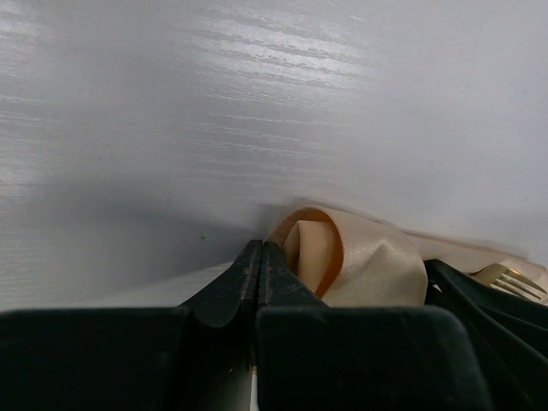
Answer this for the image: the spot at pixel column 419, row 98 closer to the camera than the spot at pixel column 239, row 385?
no
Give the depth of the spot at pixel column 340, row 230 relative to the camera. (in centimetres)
14.0 cm
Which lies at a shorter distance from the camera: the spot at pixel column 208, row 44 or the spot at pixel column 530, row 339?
the spot at pixel column 208, row 44
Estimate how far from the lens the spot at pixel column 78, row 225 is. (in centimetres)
11.4 cm
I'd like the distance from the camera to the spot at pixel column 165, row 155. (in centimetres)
11.5 cm
